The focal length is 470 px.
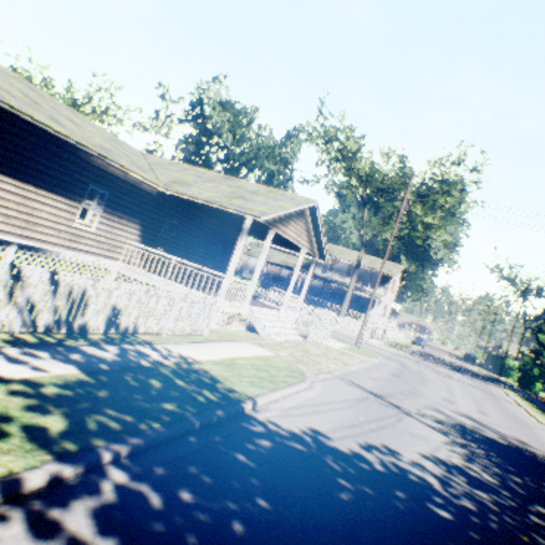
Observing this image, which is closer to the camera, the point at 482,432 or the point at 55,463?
the point at 55,463

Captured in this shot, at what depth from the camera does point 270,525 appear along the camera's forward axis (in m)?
5.22

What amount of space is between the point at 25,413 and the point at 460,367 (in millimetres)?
54062

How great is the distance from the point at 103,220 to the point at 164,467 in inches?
553

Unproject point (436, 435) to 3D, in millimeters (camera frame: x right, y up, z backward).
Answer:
(4396, -4333, -12655)

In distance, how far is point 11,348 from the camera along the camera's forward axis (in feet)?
25.4

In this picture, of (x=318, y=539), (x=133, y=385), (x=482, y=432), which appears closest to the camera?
(x=318, y=539)

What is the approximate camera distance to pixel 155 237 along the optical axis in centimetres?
2129

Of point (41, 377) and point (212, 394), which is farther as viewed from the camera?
point (212, 394)

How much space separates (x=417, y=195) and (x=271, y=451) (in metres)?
41.9

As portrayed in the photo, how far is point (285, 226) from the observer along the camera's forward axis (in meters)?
21.2

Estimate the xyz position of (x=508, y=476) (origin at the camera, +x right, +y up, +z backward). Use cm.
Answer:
(545, -469, -1090)

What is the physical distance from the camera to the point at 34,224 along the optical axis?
15385mm

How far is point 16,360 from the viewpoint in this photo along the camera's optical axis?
730cm

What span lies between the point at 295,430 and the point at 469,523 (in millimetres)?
3170

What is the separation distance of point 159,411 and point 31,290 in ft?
12.0

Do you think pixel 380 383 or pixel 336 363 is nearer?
pixel 380 383

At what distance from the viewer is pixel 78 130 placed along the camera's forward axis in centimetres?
1646

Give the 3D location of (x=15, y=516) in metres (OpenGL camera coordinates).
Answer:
(-2.10, -1.99, -4.03)

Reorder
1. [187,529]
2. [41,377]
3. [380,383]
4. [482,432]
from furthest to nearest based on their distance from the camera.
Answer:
[380,383] > [482,432] > [41,377] > [187,529]

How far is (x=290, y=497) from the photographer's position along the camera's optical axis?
6062 millimetres

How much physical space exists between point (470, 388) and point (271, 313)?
16737 mm

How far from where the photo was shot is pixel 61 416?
5.89 m
